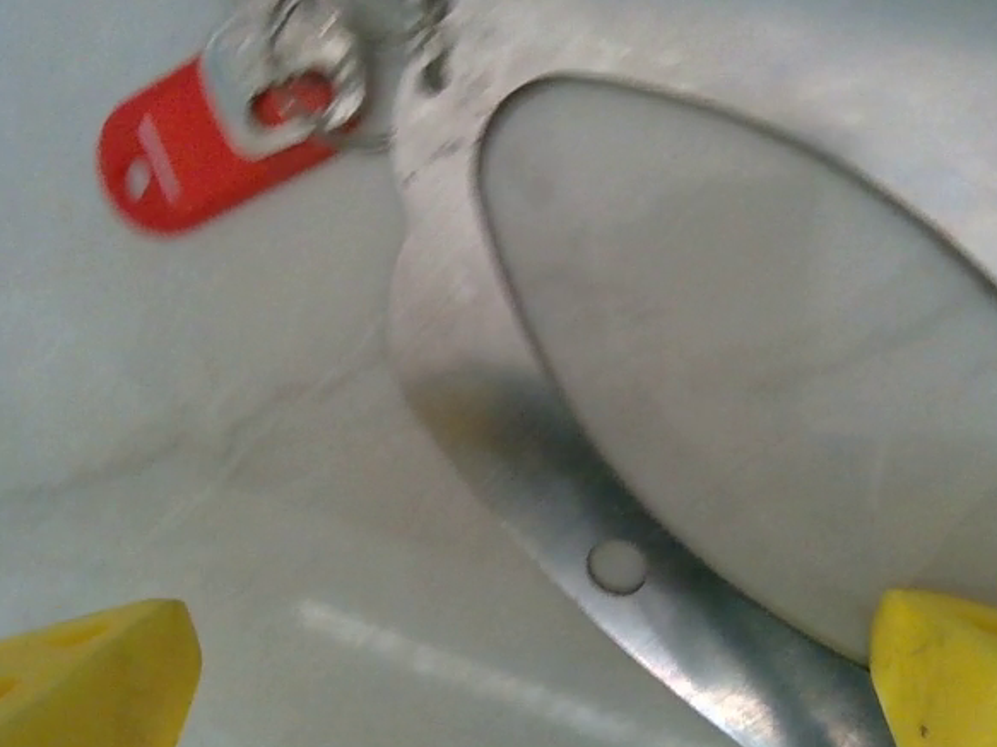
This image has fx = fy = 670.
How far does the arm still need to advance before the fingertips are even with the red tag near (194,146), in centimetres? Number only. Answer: 4.3
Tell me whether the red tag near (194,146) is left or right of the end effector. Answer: left
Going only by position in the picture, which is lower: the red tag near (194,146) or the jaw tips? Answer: the jaw tips
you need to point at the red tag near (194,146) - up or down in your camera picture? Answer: up
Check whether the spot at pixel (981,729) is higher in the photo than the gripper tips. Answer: no
